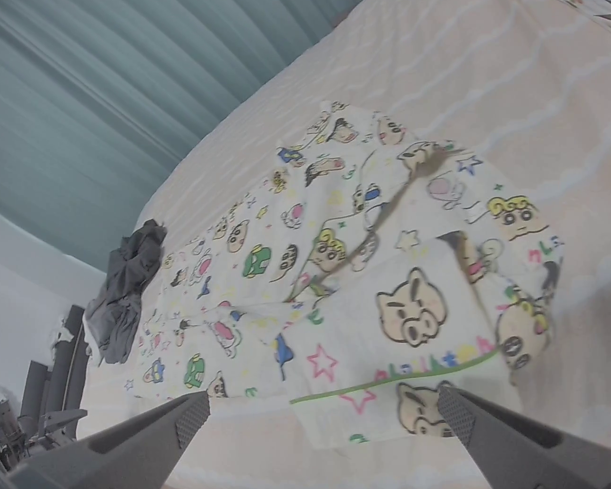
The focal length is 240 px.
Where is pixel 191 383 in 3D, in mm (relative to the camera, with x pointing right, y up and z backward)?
(-149, -173, -265)

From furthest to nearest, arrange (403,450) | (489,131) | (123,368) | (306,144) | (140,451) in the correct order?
(123,368), (306,144), (489,131), (403,450), (140,451)

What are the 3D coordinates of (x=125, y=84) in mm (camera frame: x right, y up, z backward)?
(-1130, 1032, -1196)

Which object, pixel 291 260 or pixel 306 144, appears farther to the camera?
pixel 306 144

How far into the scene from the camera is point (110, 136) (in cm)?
138.2

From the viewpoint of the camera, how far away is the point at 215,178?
26.14 inches

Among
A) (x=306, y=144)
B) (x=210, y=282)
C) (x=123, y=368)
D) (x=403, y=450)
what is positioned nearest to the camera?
(x=403, y=450)

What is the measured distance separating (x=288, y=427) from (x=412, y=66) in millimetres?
501

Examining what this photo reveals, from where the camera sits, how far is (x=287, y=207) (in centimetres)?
34.3

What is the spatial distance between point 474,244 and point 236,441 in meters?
0.28

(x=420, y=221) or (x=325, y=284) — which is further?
(x=325, y=284)

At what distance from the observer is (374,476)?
0.392ft

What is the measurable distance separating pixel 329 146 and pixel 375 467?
36.1 centimetres

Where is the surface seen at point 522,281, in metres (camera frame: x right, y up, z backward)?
(0.120, -0.018, -0.105)

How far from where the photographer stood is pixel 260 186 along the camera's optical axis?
407 mm

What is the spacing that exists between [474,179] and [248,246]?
0.29 metres

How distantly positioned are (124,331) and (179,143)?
1.47 metres

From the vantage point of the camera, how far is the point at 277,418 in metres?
0.18

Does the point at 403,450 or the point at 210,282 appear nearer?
the point at 403,450

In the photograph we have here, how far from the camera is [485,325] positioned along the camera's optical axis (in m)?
0.10

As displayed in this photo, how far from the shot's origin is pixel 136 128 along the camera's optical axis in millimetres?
1399

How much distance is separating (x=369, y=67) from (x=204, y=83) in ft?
4.44

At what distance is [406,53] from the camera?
1.127ft
